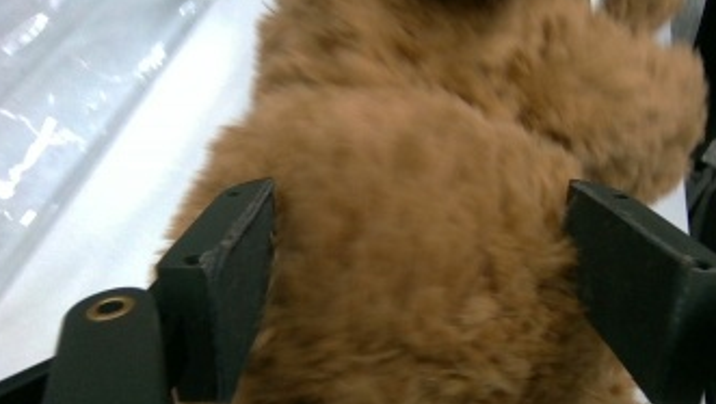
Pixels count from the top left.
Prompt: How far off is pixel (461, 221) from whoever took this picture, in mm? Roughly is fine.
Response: Approximately 93 mm

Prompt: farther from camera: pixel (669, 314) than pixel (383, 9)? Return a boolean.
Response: False

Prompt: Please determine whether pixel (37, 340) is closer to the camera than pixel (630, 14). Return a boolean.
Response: False

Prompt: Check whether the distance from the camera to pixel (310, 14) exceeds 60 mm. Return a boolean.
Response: True

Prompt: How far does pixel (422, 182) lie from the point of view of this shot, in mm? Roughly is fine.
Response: Approximately 95 mm

